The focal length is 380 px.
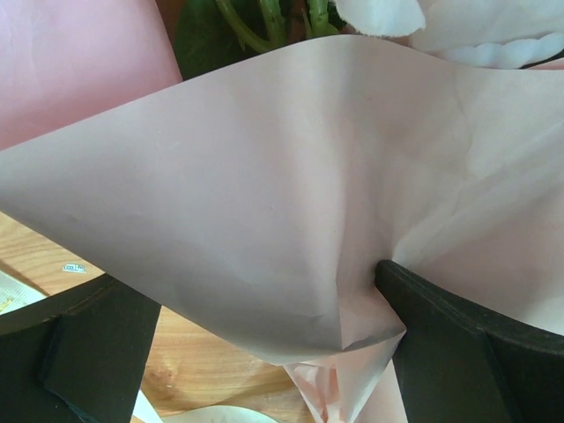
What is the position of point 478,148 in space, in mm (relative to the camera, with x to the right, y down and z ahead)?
(62, -20, 123)

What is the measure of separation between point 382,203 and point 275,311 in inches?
1.90

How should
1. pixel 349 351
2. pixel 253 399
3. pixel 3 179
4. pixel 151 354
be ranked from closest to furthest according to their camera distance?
pixel 3 179
pixel 349 351
pixel 151 354
pixel 253 399

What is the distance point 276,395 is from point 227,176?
15.4 cm

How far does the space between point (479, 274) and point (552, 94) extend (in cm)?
6.2

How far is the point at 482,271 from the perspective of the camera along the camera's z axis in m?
0.135

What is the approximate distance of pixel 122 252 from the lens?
0.319 feet

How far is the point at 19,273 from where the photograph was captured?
143 millimetres

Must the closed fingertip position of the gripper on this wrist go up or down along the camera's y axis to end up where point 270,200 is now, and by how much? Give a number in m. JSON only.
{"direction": "up", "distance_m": 0.023}

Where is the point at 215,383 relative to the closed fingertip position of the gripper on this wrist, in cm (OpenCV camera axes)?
(-2.8, 7.0, 4.6)

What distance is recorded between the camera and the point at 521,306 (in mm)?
139

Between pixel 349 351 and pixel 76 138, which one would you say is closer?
pixel 76 138

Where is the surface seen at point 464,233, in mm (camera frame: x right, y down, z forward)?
(62, 7, 131)

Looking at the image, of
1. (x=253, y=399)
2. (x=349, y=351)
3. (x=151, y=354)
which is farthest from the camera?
(x=253, y=399)

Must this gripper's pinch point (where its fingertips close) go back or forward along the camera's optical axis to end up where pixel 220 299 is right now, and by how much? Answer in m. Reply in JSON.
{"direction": "back", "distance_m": 0.046}

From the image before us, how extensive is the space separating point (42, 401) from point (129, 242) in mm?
39

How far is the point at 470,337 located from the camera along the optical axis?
0.081 m

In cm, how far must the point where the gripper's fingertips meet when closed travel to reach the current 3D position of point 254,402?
10.4

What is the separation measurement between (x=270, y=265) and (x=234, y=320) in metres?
0.019

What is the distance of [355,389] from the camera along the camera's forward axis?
130 millimetres

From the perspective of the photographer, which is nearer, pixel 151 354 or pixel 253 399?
pixel 151 354

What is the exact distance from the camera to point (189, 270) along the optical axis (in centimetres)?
10.0

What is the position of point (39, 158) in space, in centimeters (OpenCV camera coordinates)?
(-5.9, -1.3, 8.9)

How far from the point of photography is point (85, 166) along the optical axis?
0.297 ft

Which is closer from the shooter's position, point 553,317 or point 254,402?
point 553,317

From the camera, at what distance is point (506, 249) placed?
13.4cm

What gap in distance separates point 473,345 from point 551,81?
0.091 metres
